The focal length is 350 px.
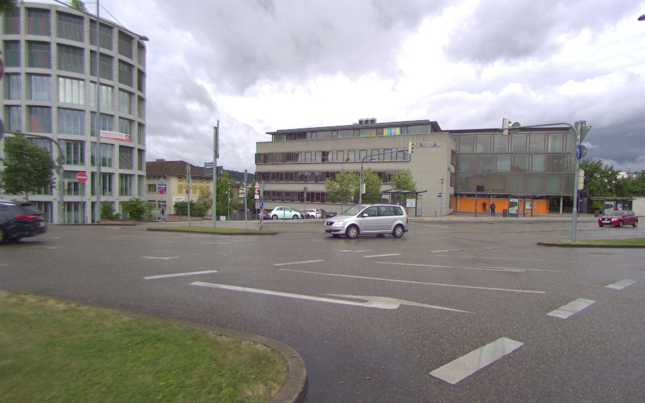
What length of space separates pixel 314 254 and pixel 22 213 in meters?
9.62

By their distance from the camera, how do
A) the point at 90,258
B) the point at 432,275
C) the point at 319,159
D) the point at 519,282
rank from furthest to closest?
the point at 319,159
the point at 90,258
the point at 432,275
the point at 519,282

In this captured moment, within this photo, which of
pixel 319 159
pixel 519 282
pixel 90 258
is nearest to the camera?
pixel 519 282

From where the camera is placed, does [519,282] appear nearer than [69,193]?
Yes

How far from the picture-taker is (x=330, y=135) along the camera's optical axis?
186ft

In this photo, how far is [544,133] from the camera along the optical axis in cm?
5707

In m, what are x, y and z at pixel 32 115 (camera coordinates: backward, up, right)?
(-42.45, 9.81, -34.33)

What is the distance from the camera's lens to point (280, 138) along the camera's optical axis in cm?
6112

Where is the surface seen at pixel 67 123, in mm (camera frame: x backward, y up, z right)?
(-43564, 9176, -31059)

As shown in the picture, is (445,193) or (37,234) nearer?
(37,234)

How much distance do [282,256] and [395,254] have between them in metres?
3.41

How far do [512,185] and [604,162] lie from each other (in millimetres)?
23919

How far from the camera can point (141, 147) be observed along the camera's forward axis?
52.7m

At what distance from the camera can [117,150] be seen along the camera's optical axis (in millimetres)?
47501

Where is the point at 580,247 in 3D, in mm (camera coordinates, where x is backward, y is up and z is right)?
(-13266, -1717, 9992)

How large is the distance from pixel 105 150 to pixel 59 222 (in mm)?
39904

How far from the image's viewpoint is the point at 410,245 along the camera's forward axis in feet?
41.4

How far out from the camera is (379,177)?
44.9 meters

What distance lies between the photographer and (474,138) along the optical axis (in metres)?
60.0

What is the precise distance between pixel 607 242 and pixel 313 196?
151 ft

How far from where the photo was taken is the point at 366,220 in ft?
54.6

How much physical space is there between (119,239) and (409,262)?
10.2 m

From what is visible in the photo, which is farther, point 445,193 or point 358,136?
point 358,136
